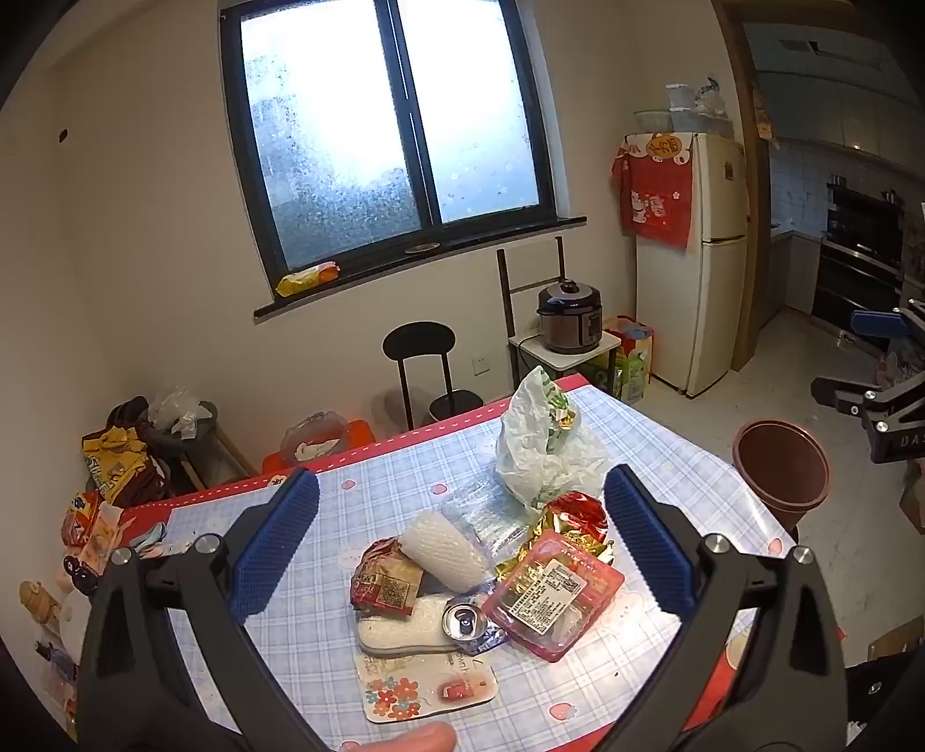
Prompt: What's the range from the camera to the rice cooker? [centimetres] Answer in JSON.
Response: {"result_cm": 137.9}

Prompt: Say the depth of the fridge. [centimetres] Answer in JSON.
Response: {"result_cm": 134.8}

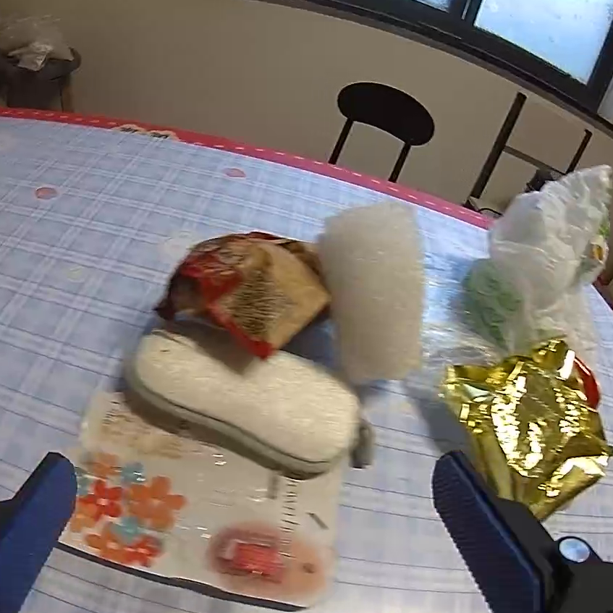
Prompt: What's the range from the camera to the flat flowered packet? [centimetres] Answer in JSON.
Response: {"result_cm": 23.3}

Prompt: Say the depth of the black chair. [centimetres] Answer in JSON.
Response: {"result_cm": 95.5}

